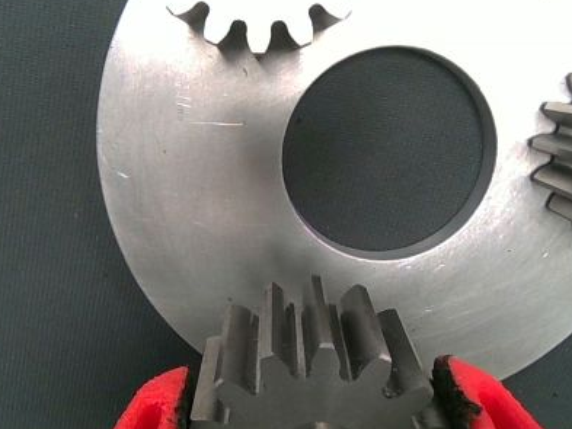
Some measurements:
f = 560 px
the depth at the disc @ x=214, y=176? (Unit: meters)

0.135m

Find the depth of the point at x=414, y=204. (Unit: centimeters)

14.5cm

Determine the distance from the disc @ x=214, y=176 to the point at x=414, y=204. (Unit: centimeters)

5.1cm

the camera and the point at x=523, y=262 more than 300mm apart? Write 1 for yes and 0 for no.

0

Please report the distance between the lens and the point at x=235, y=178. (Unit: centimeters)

13.5cm

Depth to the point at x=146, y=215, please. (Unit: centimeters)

13.6cm

